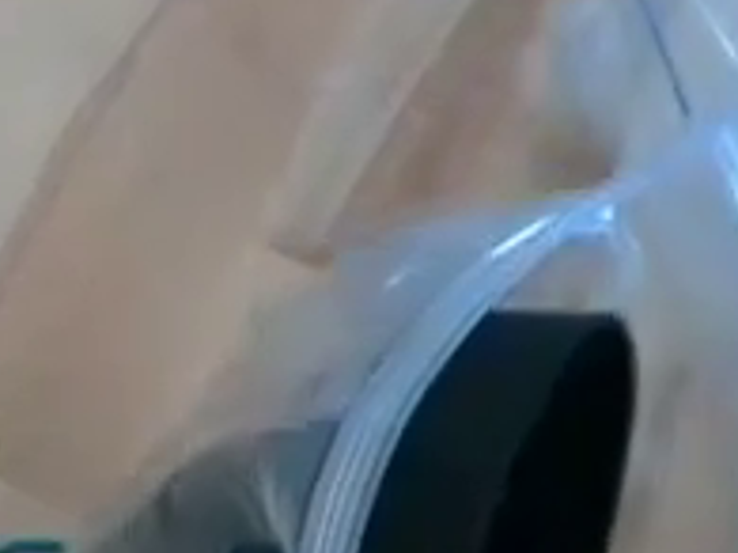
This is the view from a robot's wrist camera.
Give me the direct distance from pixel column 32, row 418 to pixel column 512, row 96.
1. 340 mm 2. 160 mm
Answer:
2
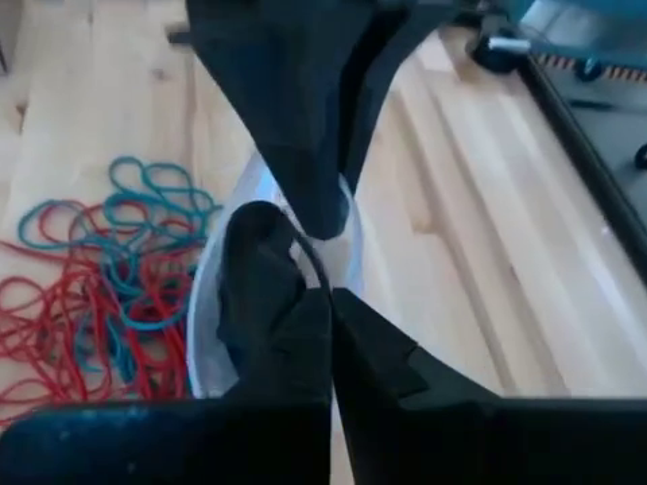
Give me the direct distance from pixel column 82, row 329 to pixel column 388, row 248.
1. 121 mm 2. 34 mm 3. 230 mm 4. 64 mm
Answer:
3
